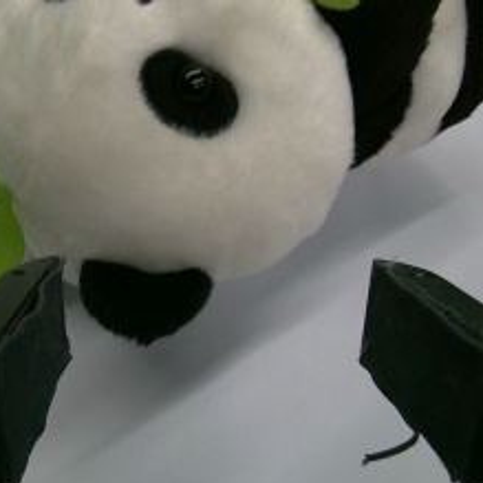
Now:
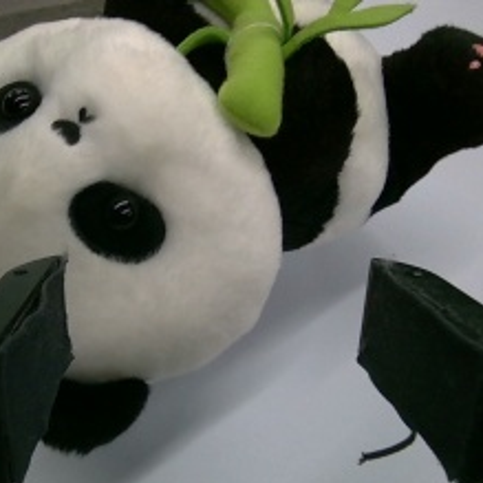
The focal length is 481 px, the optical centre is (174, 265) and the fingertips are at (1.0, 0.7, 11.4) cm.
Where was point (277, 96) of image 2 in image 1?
out of view
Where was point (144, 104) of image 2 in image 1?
out of view
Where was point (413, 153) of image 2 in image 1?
out of view
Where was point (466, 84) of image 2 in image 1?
out of view
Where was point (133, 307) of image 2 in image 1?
[203, 183]
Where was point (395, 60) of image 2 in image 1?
out of view
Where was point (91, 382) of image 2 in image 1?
[153, 270]
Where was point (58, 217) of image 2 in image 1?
[129, 78]
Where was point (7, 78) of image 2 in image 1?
out of view
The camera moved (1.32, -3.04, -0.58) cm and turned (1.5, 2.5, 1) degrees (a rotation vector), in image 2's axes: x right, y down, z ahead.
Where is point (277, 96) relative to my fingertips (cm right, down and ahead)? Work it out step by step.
Match in image 1: out of view, so can't triangulate
Depth ≈ 13.9 cm
Right of the camera = (x - centre x) · depth / focal length = (277 - 174) · 13.9 / 481 = 3.0 cm
Down from the camera = (y - centre y) · depth / focal length = (96 - 265) · 13.9 / 481 = -4.9 cm
Offset = (right, down, depth) - fingertips = (3.0, -4.9, 13.9) - (1.0, 0.7, 11.4) = (2.0, -5.6, 2.5) cm
If I closed now, would that point be between the fingertips? no
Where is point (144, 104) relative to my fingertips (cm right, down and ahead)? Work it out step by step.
Match in image 1: out of view, so can't triangulate
Depth ≈ 13.0 cm
Right of the camera = (x - centre x) · depth / focal length = (144 - 174) · 13.0 / 481 = -0.8 cm
Down from the camera = (y - centre y) · depth / focal length = (104 - 265) · 13.0 / 481 = -4.4 cm
Offset = (right, down, depth) - fingertips = (-0.8, -4.4, 13.0) - (1.0, 0.7, 11.4) = (-1.8, -5.1, 1.6) cm
If I closed now, would that point be between the fingertips? no
